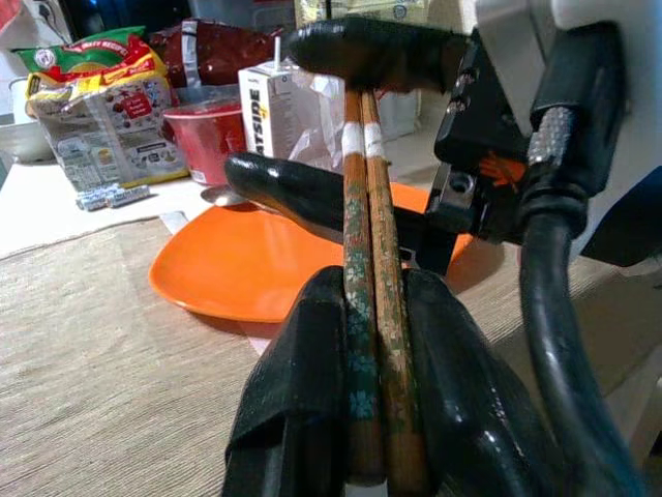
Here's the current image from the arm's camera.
Does the spot at (493,44) lie beyond 20 cm of the camera? Return a boolean.

false

Farther one, the spot at (114,466) or the spot at (41,215)? Answer in a sentence.

The spot at (41,215) is further away.

For this image, is the spot at (137,81) less than 40 cm away from the camera? Return a boolean.

false

which one closer to camera, the spot at (641,415) or the spot at (579,290)? Answer in a sentence.

The spot at (579,290) is nearer.

How far does the spot at (88,74) lie from the point of view of this shot, in centimetres? Roughly is fine. Answer in a sentence.

That's 49 cm.

Please determine how far apart the spot at (137,81) and the spot at (88,74) are. In centimetres, please. Roughly is fine. Answer in a sentence.

My estimate is 7 cm.

Give an estimate of the distance between the spot at (493,44) and the spot at (641,415). In centimetres, please. Roughly is fine. Tell me briefly.

Close to 59 cm.

